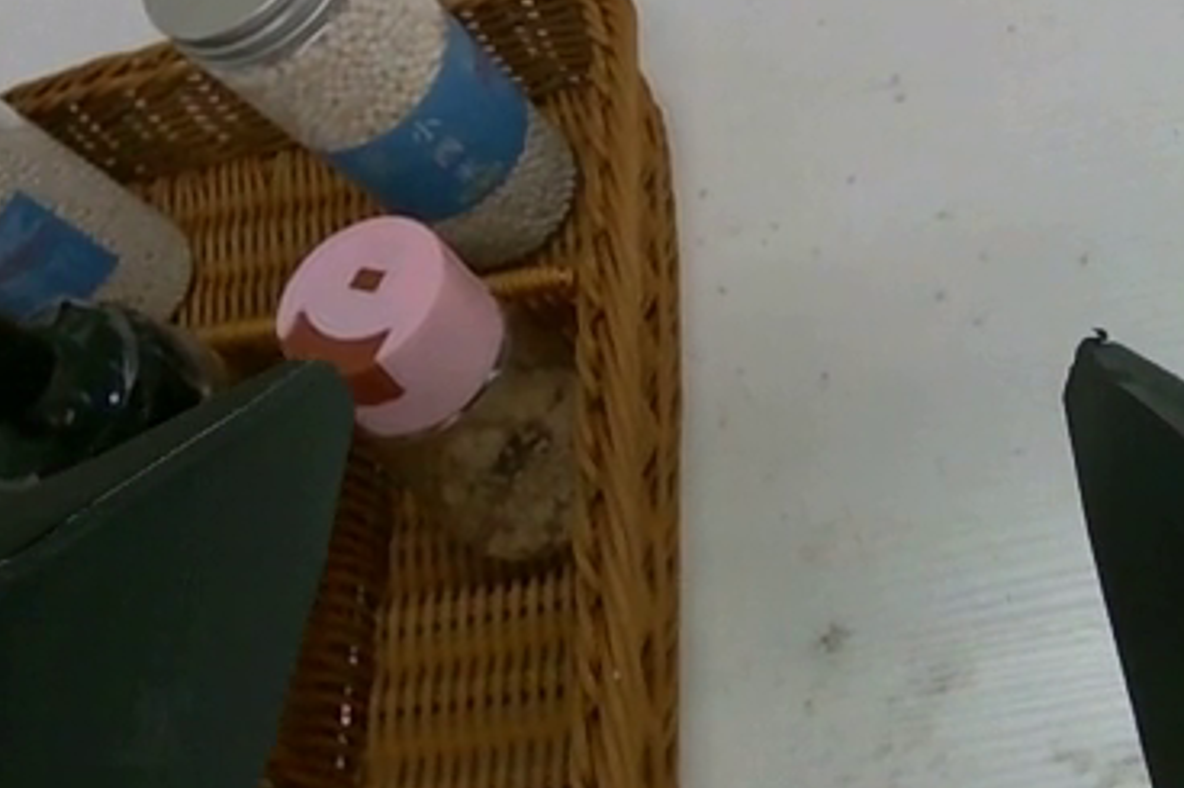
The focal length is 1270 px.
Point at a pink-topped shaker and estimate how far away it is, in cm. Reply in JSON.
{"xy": [464, 384], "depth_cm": 31.9}
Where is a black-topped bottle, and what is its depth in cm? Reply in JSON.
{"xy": [49, 390], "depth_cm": 31.5}
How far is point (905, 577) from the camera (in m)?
0.36
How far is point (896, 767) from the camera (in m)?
0.33
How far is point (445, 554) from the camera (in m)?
0.39
